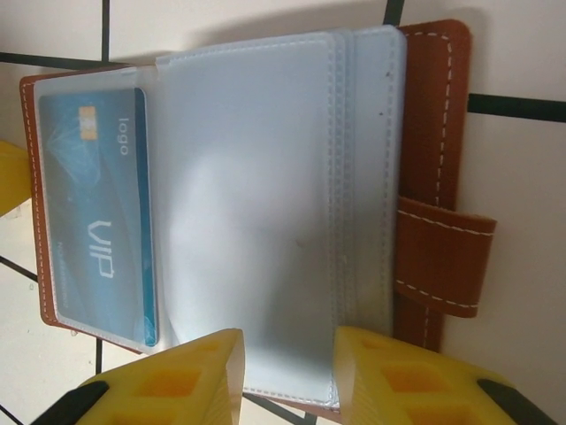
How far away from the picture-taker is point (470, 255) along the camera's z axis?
74 millimetres

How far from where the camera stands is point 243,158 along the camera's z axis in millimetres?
89

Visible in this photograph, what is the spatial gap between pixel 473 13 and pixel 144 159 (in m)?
0.09

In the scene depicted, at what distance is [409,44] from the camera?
0.08 metres

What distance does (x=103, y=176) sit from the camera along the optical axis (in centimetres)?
11.8

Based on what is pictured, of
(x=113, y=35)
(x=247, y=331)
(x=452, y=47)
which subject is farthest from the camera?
(x=113, y=35)

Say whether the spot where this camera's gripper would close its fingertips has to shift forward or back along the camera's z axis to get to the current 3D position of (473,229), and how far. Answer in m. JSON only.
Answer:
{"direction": "back", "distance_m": 0.021}

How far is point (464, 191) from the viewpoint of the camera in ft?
0.26

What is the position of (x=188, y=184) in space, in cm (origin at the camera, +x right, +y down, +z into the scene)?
(-2.7, -0.9, 9.9)

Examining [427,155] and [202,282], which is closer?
[427,155]

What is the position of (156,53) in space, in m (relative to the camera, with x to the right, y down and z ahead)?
(-0.042, -0.053, 0.114)

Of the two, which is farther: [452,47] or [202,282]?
[202,282]

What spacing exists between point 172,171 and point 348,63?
57mm

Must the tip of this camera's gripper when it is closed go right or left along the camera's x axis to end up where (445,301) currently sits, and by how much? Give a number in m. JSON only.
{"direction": "right", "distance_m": 0.035}

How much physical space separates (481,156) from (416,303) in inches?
1.46

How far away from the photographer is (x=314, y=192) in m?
0.08

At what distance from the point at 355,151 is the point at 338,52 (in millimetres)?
21

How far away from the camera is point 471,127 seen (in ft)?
0.25

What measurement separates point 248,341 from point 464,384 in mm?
57

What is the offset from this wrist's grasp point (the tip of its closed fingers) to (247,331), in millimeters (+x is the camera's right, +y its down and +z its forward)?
(-12, -2, 6)

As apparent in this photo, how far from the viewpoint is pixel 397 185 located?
0.08m

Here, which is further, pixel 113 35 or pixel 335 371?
pixel 113 35

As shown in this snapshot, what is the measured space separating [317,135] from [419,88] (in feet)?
0.08

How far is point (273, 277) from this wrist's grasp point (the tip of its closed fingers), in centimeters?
1.9

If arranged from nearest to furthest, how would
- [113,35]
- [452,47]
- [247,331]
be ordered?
[452,47]
[247,331]
[113,35]

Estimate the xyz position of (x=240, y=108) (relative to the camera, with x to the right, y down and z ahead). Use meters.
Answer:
(-0.011, -0.027, 0.087)

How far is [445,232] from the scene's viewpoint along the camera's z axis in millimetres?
75
